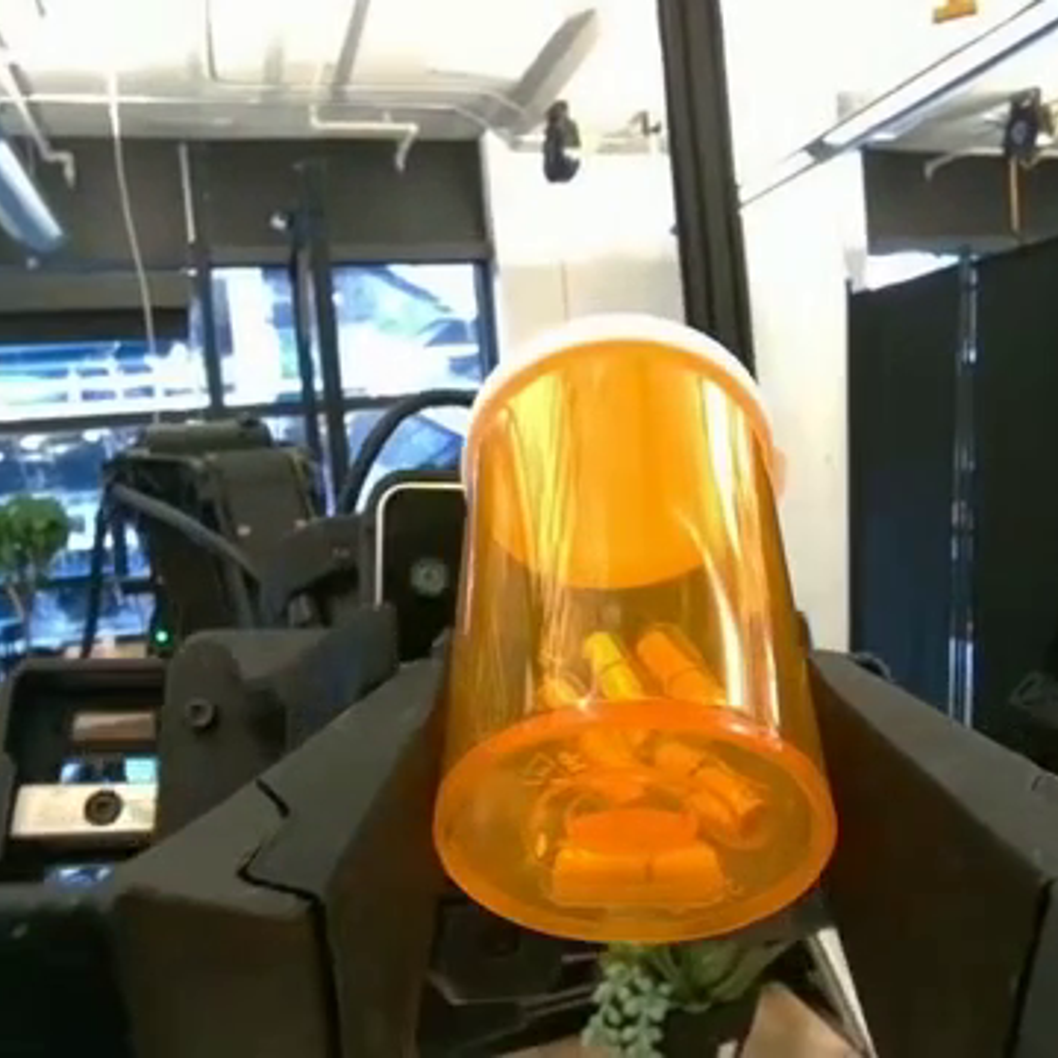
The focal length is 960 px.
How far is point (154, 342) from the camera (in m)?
3.860
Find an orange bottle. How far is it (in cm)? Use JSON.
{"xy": [636, 809], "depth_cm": 8.9}
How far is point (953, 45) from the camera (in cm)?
316.0
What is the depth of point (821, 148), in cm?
370.8
